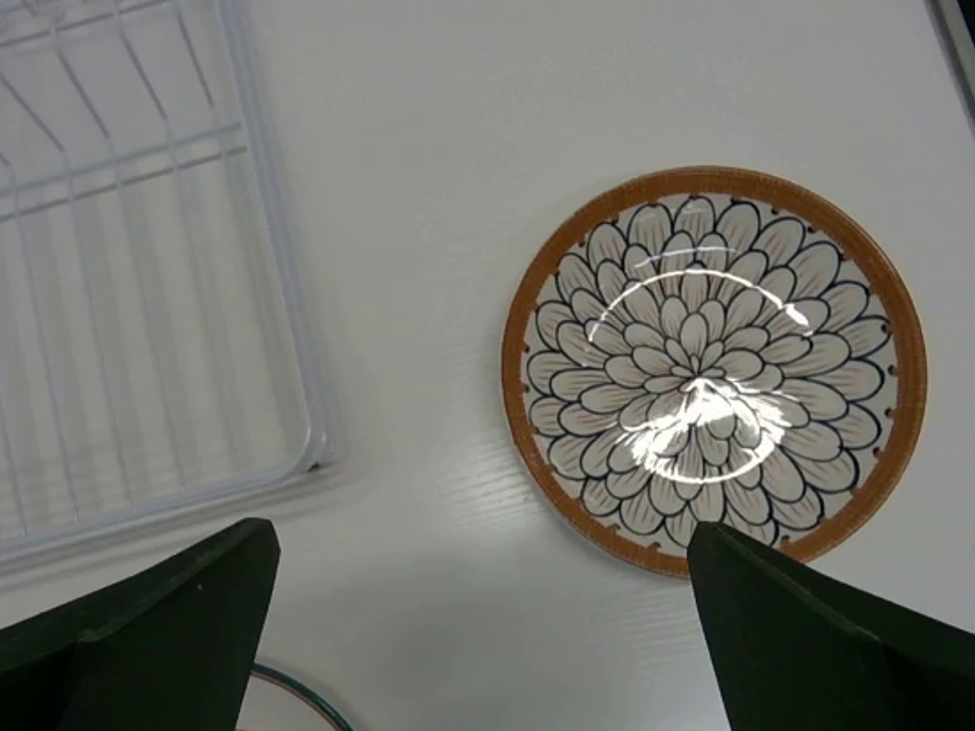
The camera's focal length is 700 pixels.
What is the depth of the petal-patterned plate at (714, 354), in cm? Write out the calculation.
Physical span ≈ 20.4 cm
Opposite edges: (504, 394), (922, 341)
Span in the image = sqrt((922 - 504)^2 + (394 - 341)^2) = 421 px
Depth = focal length * physical span / span in the image = 700 * 20.4 / 421 = 33.9 cm
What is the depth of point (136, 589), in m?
0.10
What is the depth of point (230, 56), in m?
0.41
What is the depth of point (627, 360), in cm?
37.2
